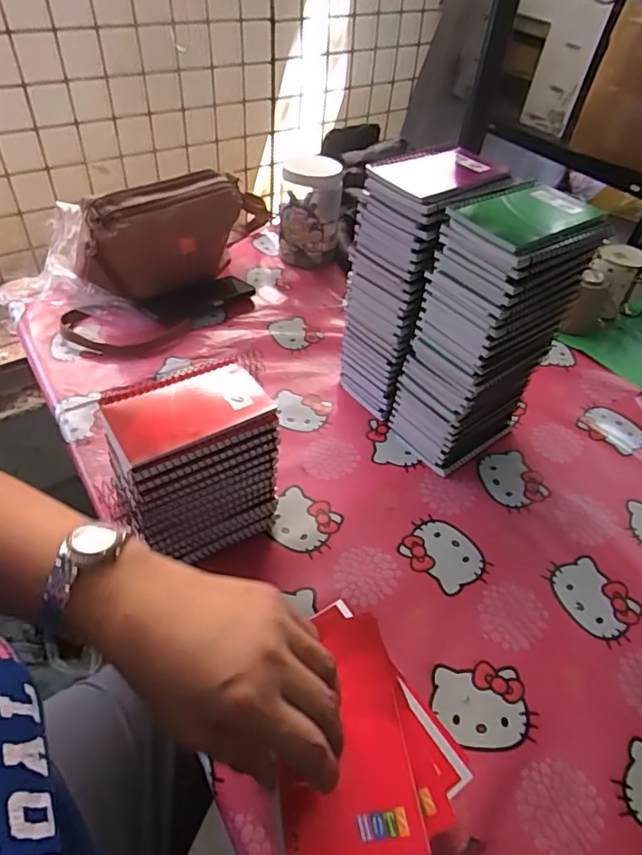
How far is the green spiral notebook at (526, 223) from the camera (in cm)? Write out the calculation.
Edge pixels: (447, 211), (606, 229)
Physical size ≈ 14.4 cm
Size in pixels = √((606 - 447)² + (229 - 211)²) = 160 px
Focal length ≈ 540 px
Distance = focal length · physical size / size in pixels = 540 · 14.4 / 160 = 48.6 cm
